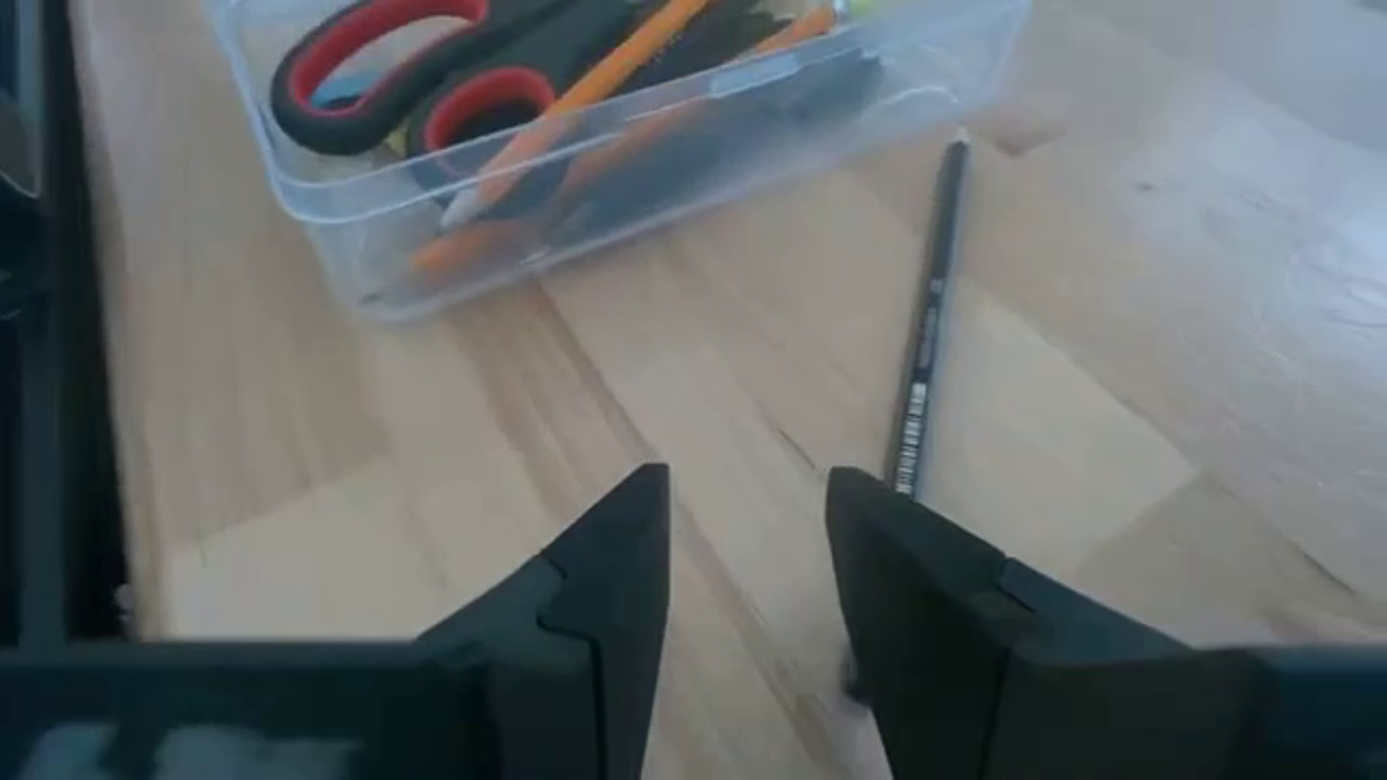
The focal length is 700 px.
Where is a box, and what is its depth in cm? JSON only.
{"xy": [759, 120], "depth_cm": 19.4}
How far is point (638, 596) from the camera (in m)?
0.073
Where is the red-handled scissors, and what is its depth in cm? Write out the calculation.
Pixel: (480, 83)
Edges: (274, 78), (577, 78)
Size in pixels = 577 - 274 = 303 px
True size ≈ 7.8 cm
Distance = focal length × true size / size in pixels = 700 × 7.8 / 303 = 18.0 cm
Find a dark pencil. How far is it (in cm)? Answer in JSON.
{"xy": [913, 404], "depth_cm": 14.9}
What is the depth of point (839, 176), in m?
0.202
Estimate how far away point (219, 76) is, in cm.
24.2
